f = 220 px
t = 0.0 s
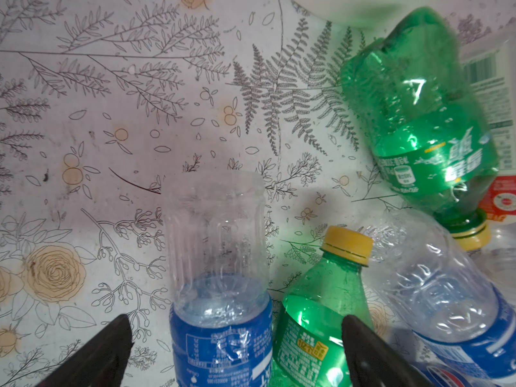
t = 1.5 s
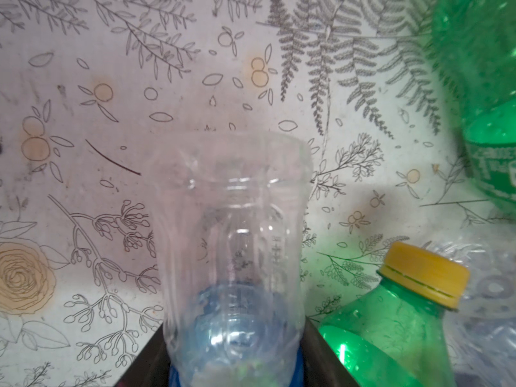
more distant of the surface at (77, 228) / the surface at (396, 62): surface at (396, 62)
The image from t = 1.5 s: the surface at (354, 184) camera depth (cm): 13.4
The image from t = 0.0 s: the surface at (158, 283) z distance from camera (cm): 15.6
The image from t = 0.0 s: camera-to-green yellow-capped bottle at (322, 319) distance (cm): 13.7
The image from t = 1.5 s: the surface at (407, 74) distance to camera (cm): 13.3
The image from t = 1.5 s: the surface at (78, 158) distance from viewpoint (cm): 10.2
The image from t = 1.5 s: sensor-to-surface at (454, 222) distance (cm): 15.1
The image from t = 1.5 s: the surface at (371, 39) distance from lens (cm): 12.7
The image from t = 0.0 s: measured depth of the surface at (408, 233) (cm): 16.3
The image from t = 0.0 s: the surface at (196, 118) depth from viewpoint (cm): 15.9
